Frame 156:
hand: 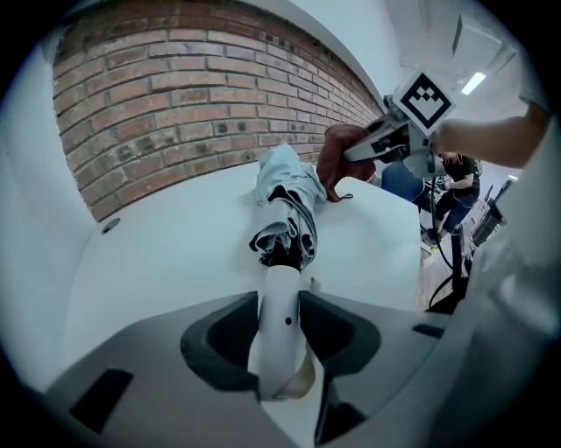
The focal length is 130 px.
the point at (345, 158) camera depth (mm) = 220
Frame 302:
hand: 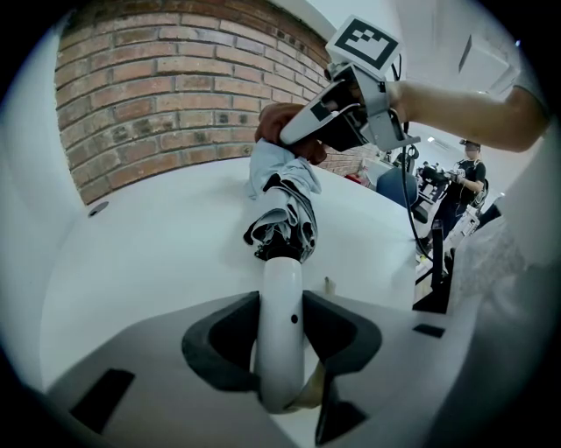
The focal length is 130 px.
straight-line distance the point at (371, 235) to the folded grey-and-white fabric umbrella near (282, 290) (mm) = 192
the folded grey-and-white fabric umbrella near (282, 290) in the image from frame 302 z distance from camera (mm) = 92
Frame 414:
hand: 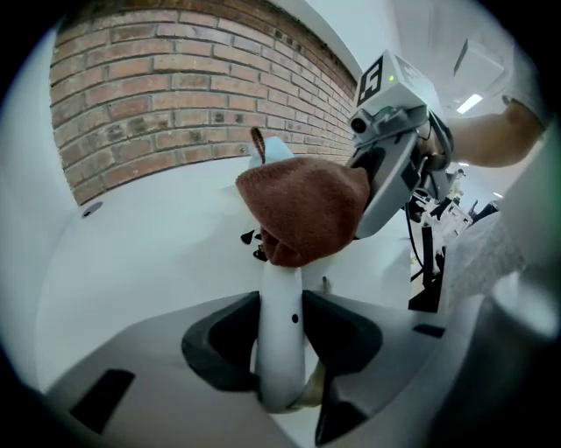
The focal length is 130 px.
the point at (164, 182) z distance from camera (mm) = 272
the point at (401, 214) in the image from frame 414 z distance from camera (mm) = 309
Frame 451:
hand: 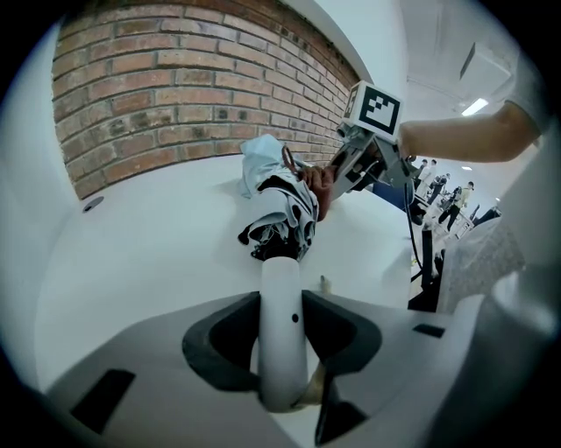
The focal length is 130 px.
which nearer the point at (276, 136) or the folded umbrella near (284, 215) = folded umbrella near (284, 215)
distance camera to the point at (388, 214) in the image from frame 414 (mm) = 86
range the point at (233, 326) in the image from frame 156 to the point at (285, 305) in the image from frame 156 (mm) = 45
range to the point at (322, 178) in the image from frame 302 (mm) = 402
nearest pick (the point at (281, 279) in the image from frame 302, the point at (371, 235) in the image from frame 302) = point at (281, 279) in the image from frame 302
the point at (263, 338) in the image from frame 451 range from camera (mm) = 82
